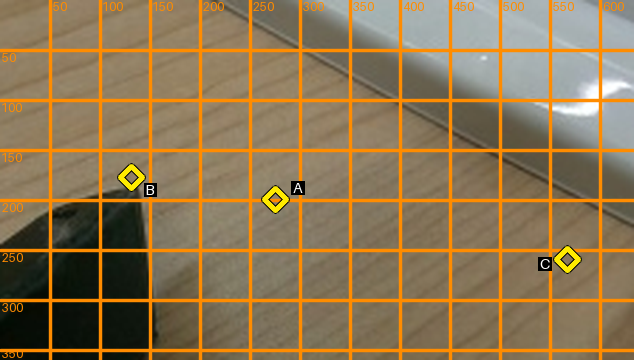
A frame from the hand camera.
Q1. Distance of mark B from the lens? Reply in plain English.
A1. It's roughly 116 millimeters from the lens.

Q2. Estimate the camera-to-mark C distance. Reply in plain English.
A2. Looks like 100 millimeters.

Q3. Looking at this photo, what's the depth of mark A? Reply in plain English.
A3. 111 millimeters.

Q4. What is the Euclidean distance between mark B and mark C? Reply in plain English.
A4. approx 79 millimeters

